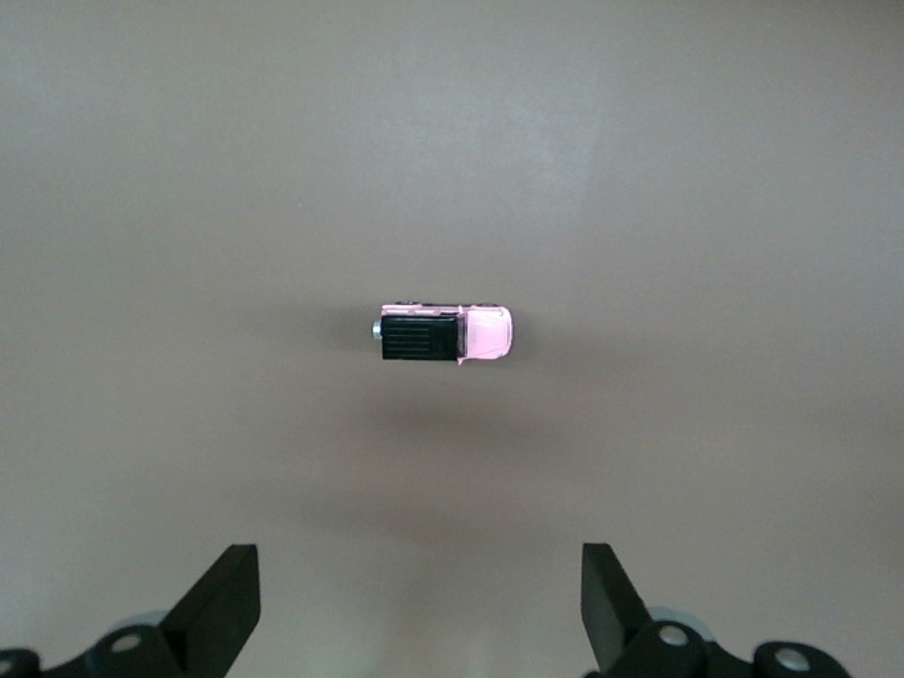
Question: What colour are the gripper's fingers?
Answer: The gripper's fingers are black.

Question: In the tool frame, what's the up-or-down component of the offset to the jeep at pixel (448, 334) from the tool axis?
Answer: Up: 4.2 cm

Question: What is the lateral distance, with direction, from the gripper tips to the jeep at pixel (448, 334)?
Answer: Right: 0.2 cm

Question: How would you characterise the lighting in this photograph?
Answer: Rather dim, with soft, diffuse reflections.

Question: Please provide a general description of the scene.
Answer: A small toy vehicle rests on its own near the middle of a plain, slightly glossy surface, viewed from above. The two jaws of a gripper extend into view from the lower corners. No other objects are apparent on the surface.

